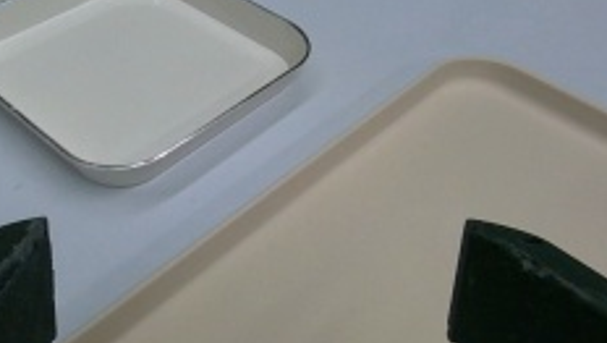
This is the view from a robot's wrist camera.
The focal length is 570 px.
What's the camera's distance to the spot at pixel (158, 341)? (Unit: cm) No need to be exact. 20
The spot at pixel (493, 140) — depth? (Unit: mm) 309
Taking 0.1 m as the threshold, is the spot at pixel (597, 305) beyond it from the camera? no
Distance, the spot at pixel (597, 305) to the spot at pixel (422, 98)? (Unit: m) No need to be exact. 0.25
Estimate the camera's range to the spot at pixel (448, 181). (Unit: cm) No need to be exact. 28
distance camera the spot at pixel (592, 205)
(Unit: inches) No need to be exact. 11
